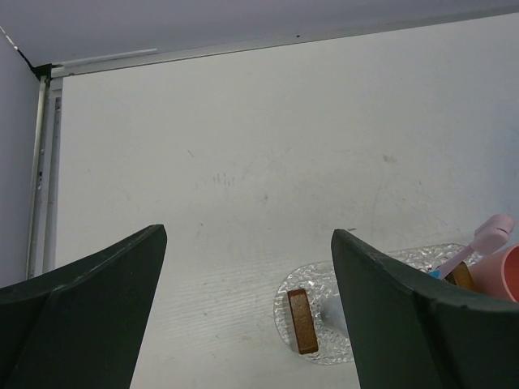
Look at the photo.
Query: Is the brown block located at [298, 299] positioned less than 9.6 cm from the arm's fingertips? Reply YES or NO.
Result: NO
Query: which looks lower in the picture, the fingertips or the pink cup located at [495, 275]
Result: the pink cup located at [495, 275]
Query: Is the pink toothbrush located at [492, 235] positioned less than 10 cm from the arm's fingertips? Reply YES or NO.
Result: NO
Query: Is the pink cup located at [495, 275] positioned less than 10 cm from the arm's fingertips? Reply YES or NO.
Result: NO
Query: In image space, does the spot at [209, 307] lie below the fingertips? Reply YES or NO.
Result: YES
